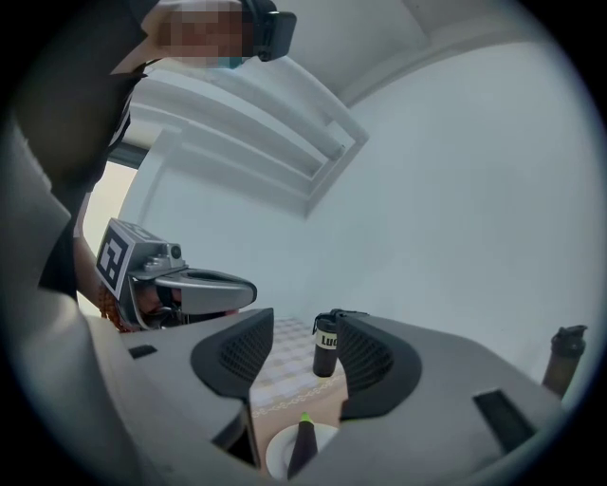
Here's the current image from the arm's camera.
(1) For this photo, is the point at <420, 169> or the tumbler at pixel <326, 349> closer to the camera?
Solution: tumbler at pixel <326, 349>
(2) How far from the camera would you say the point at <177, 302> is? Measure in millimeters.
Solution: 112
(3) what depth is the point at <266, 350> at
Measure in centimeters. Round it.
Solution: 9
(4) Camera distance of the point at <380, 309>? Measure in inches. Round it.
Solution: 20
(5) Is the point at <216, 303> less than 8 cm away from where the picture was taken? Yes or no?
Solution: no
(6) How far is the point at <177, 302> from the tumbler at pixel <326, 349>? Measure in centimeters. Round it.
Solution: 40
